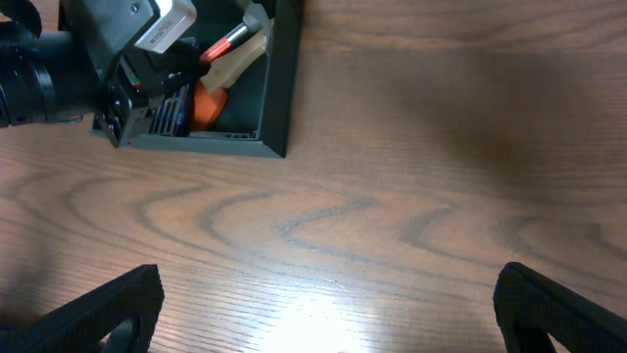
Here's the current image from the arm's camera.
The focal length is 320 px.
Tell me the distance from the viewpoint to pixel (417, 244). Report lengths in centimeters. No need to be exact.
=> 33 cm
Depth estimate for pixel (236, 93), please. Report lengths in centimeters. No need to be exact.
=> 40 cm
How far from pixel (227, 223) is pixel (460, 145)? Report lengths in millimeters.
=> 274 mm
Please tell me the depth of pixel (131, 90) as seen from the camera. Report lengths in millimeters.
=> 215 mm
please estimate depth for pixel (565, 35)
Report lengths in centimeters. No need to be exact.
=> 34 cm
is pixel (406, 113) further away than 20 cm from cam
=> yep
